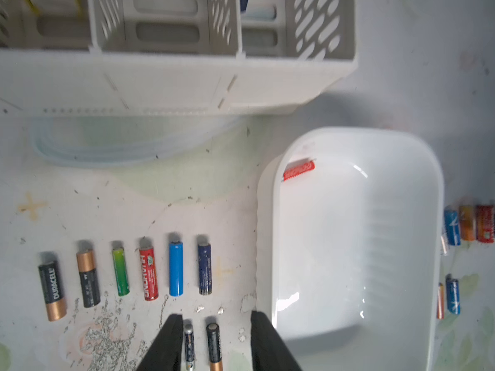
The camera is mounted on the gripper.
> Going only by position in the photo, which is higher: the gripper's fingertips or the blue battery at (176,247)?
The blue battery at (176,247).
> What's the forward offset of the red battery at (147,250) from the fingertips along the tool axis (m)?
0.091m.
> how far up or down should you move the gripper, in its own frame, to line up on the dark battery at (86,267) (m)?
0.053m down.
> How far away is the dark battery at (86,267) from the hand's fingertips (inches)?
6.0in.
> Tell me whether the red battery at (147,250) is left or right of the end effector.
Left.
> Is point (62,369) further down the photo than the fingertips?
Yes.
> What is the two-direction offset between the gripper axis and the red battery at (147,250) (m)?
0.066m to the left; 0.045m down.
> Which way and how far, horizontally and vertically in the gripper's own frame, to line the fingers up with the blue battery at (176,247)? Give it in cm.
3.9cm to the left; 4.5cm down.
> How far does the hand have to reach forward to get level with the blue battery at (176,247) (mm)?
97mm.
